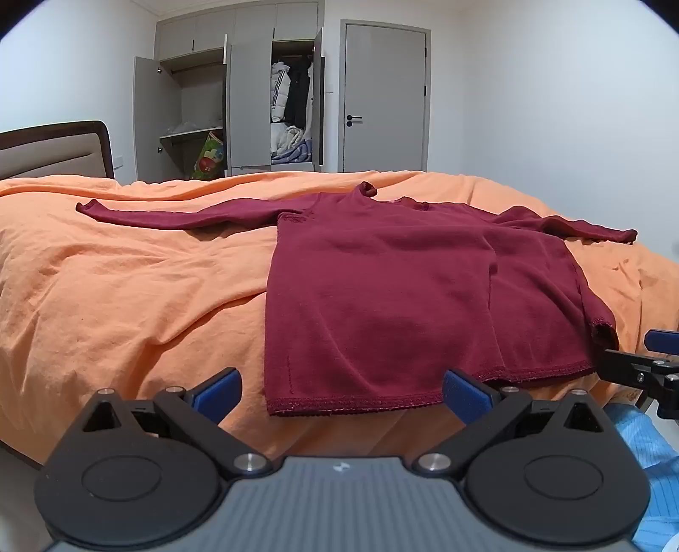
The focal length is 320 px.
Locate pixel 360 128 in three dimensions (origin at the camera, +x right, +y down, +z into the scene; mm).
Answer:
(180, -1623, 2840)

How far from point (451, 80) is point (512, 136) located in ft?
3.712

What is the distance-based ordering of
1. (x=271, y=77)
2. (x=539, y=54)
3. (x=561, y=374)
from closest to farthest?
(x=561, y=374) → (x=539, y=54) → (x=271, y=77)

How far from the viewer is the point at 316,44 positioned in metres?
2.339

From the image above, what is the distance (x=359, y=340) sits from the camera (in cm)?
25.1

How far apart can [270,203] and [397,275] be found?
0.999ft

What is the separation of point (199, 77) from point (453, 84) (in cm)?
286.7

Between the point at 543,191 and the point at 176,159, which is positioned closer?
the point at 543,191

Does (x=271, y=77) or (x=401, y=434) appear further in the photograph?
(x=271, y=77)

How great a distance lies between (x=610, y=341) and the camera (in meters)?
0.221

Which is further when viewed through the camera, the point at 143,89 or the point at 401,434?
the point at 143,89

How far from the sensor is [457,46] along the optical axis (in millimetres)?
2372

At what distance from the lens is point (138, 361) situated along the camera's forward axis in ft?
0.672

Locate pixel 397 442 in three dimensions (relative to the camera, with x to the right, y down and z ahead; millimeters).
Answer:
(48, 129, 250)

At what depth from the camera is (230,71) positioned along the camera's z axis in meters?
2.323

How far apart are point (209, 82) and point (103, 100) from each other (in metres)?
1.575

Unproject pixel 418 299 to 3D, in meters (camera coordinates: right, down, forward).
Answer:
(0.069, 0.006, 0.280)

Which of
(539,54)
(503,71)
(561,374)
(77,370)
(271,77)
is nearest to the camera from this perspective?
(77,370)

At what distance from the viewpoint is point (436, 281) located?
0.301m

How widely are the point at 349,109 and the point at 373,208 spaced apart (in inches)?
109.32

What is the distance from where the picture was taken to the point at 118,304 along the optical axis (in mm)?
239

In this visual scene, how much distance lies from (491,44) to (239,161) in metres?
2.662

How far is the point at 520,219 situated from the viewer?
0.525 m
